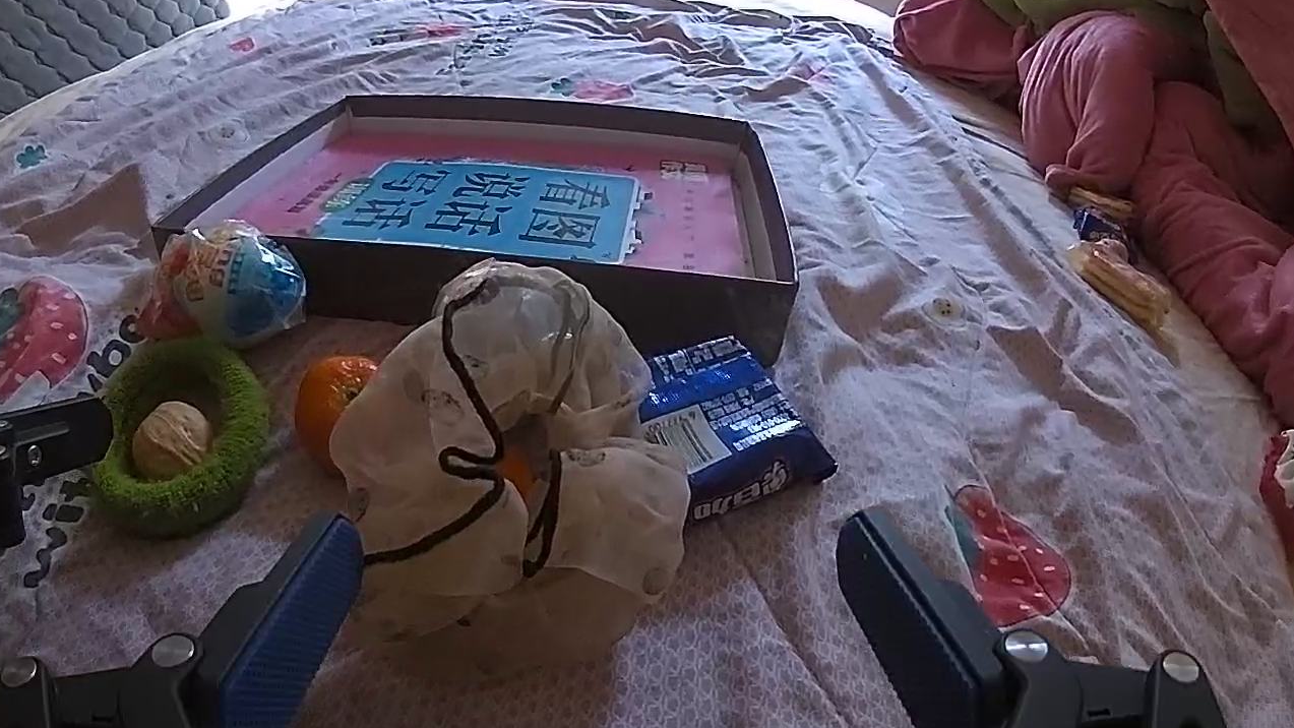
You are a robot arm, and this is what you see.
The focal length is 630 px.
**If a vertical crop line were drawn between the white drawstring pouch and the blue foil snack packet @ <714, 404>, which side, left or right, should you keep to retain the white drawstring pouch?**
left

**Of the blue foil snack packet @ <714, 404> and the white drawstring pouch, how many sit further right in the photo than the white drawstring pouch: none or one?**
one

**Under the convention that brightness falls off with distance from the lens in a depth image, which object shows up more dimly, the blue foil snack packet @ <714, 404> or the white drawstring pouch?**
the blue foil snack packet

